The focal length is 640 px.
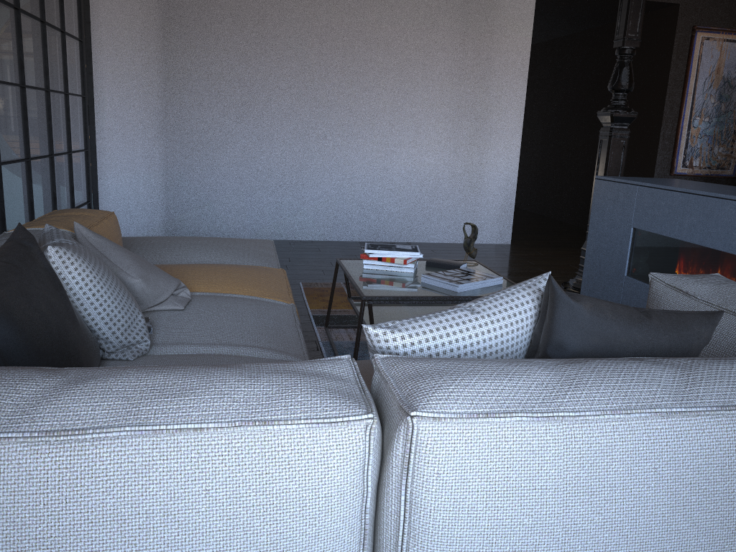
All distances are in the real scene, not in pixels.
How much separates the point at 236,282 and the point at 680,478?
1.97m

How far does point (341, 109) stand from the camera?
589 centimetres

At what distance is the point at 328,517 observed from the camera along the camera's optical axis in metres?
0.95

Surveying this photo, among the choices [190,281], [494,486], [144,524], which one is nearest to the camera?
[144,524]

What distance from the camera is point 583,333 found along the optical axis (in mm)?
1305

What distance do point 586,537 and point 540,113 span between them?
350 inches

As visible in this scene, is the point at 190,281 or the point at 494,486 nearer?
the point at 494,486

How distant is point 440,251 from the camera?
233 inches

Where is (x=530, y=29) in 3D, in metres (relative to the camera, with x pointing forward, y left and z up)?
(6.03, -1.53, 2.38)

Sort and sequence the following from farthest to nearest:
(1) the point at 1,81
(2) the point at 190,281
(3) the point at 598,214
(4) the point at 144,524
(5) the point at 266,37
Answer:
(5) the point at 266,37, (3) the point at 598,214, (1) the point at 1,81, (2) the point at 190,281, (4) the point at 144,524

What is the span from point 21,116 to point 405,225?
368cm

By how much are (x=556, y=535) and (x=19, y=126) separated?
10.8 ft

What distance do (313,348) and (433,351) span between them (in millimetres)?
1931

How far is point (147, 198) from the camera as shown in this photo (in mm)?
5762

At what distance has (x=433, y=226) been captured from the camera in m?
6.32

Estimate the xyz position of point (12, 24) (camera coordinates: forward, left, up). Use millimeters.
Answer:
(3159, 1762, 1266)

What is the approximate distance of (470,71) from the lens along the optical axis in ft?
19.8

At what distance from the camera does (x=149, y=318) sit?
2.09 m

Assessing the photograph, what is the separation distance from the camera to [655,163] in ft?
21.7

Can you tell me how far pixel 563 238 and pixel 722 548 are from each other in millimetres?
6288

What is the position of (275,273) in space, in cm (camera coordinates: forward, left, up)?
(304, 44, 3)

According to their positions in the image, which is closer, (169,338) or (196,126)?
(169,338)
